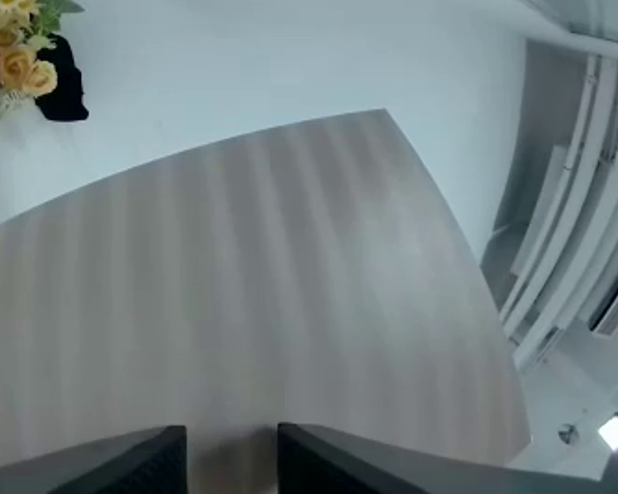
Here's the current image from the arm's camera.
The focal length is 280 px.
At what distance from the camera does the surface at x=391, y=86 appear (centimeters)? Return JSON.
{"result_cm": 83.9}

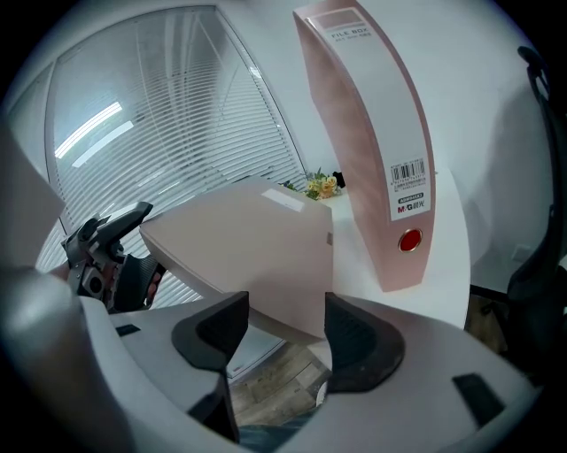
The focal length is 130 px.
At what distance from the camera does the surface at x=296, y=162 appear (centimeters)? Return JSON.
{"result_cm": 67.0}

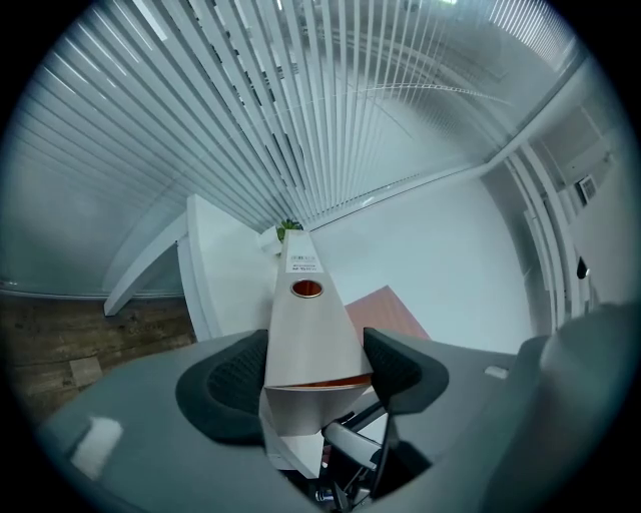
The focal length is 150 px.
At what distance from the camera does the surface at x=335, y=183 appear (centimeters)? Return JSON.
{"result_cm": 50.2}

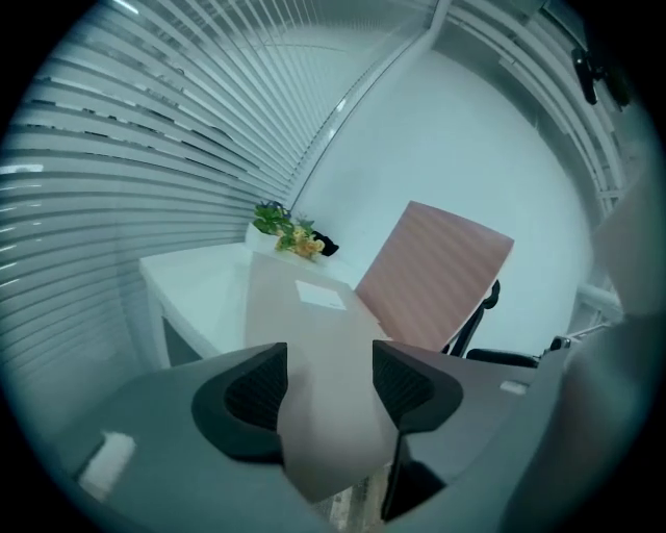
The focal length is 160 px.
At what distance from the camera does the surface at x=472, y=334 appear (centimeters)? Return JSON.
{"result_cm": 52.6}

